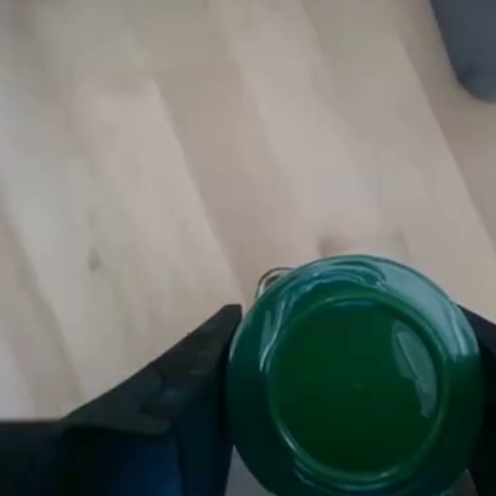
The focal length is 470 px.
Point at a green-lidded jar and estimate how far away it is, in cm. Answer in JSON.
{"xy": [356, 376], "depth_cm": 7.8}
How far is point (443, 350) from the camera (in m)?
0.079
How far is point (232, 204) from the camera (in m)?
0.253
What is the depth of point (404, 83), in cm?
26.9
